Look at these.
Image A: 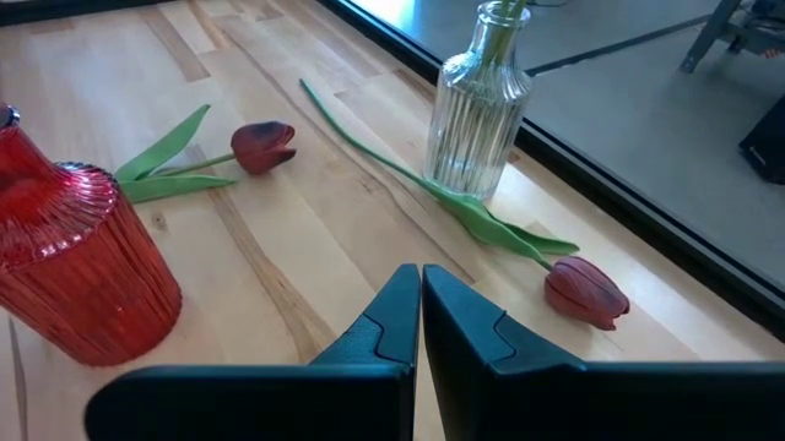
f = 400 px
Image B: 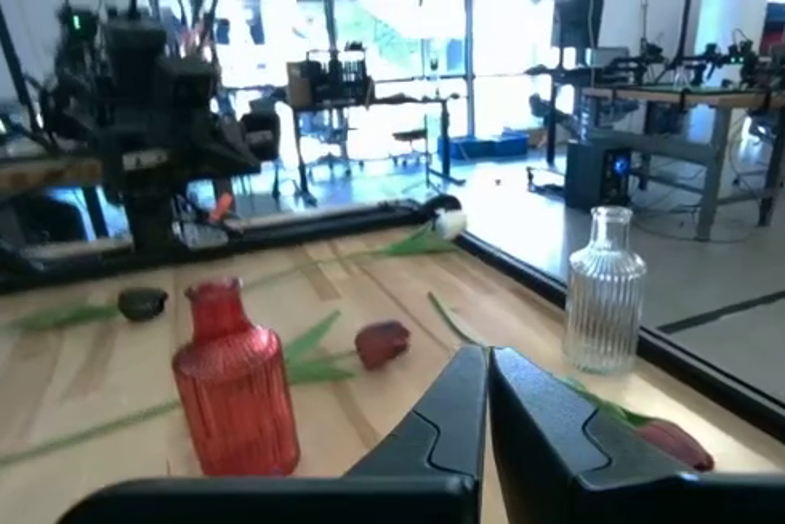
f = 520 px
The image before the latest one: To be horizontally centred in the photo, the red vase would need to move right.
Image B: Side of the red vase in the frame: left.
